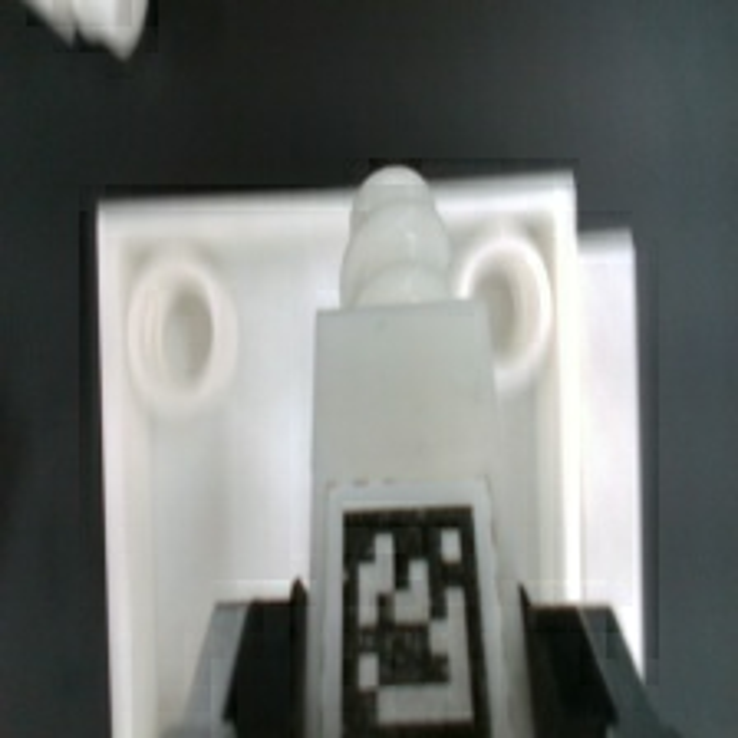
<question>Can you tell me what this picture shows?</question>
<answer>A gripper holds a pale block with a ribbed, rounded tip and a black-and-white square-patterned marker, above a white tray-like part with round, ring-shaped holes on a dark surface.</answer>
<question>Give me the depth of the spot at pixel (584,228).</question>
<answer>215 mm.</answer>
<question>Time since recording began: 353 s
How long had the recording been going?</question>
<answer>The recording had been going for 353 seconds.</answer>
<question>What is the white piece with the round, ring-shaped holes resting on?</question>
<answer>A dark surface</answer>
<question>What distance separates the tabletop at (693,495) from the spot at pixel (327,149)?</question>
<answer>171 mm.</answer>
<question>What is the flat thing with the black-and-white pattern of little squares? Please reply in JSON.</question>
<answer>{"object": "printed marker tag"}</answer>
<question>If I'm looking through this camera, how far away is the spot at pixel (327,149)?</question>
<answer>211 mm.</answer>
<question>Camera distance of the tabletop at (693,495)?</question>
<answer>217 mm.</answer>
